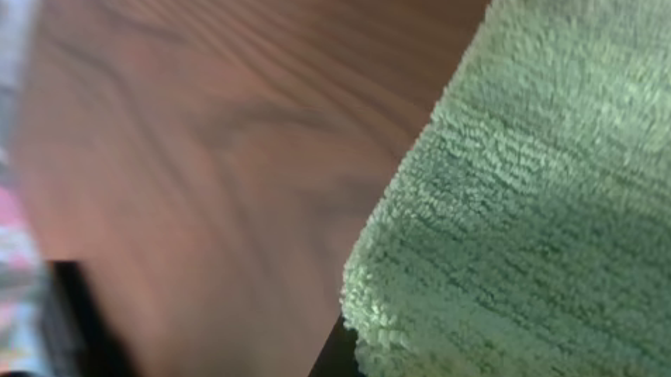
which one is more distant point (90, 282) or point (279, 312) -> point (90, 282)
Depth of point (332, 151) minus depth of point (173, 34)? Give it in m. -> -0.11m
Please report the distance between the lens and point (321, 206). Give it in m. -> 0.18m
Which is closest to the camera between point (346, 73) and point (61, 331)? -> point (346, 73)
